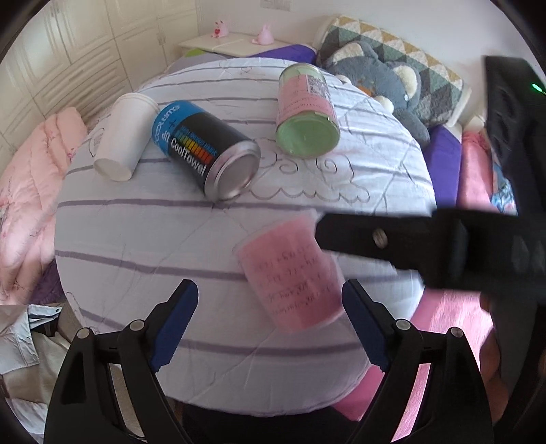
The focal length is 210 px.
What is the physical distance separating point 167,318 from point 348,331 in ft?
0.46

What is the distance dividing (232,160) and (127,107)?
6.47 inches

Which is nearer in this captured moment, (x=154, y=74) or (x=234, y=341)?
(x=234, y=341)

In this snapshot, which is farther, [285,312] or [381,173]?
[381,173]

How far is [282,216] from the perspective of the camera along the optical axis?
194 mm

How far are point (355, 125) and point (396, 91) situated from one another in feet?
1.92

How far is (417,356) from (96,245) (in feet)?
0.88

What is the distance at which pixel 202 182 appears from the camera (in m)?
0.16

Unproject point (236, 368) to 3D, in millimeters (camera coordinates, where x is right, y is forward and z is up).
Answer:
(-25, 135, -112)

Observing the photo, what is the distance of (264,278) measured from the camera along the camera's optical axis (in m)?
0.13

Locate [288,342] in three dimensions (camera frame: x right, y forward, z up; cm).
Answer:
(1.5, 14.6, -9.2)

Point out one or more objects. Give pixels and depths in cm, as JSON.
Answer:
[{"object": "white paper cup", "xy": [123, 136], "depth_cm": 17.6}, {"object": "grey plush bear", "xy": [382, 85], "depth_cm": 57.3}, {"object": "quilt", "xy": [137, 239], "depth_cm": 17.7}]

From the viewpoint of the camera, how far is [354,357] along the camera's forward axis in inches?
5.58

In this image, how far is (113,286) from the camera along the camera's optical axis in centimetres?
15.5

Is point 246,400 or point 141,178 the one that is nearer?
point 246,400

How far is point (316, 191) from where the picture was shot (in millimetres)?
207

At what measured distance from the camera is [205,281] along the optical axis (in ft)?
0.54

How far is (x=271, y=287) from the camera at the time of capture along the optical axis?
0.418 ft
